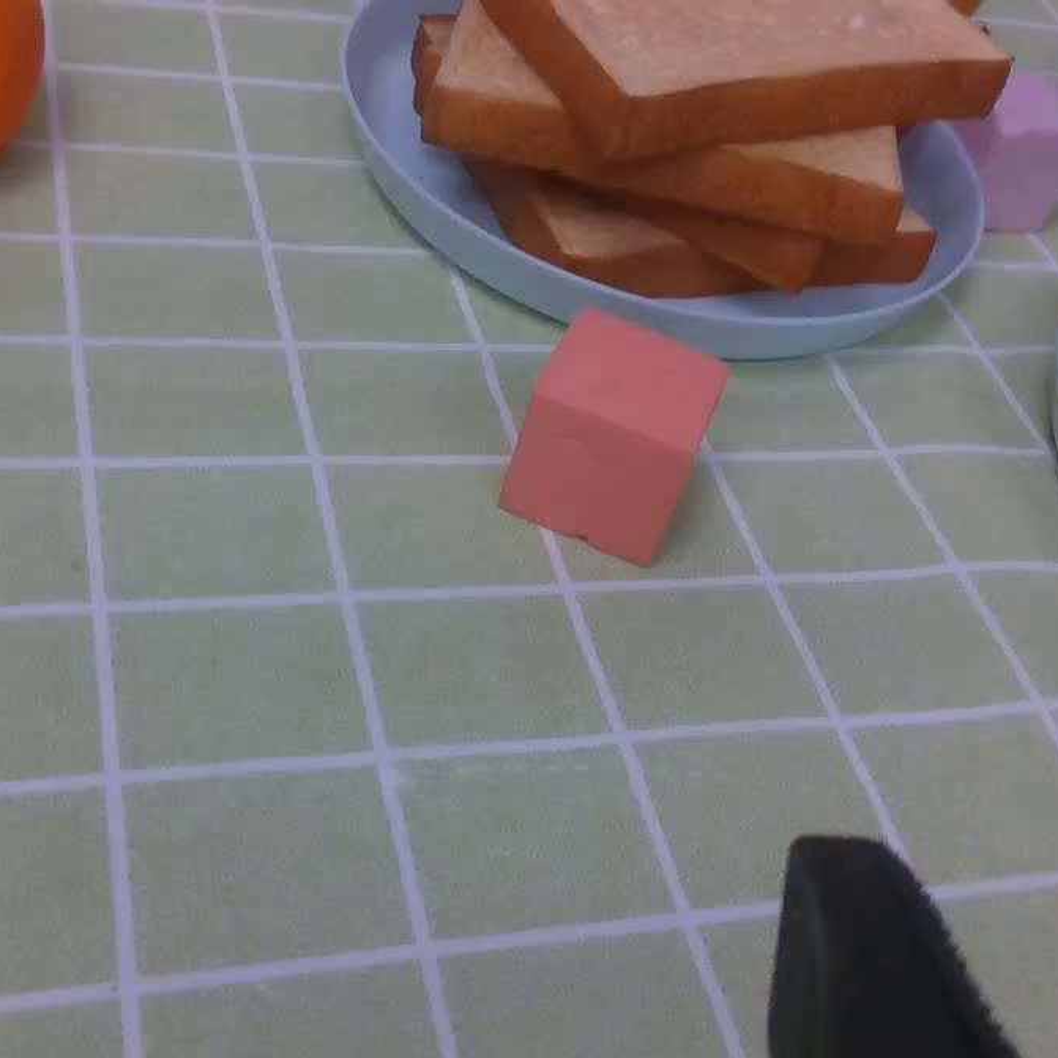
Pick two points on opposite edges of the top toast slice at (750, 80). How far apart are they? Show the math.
Physical size ≈ 11.7 cm
Edge pixels: (541, 80), (1003, 80)
Apparent size = 1003 - 541 = 462 px
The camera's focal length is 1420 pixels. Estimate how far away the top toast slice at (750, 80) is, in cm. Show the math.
Depth = focal length · physical size / apparent size = 1420 · 11.7 / 462 = 36.0 cm
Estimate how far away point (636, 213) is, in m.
0.360
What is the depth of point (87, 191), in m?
0.351
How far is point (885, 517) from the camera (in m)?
0.330
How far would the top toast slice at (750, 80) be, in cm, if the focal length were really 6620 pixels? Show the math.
Depth = focal length · physical size / apparent size = 6620 · 11.7 / 462 = 167.6 cm
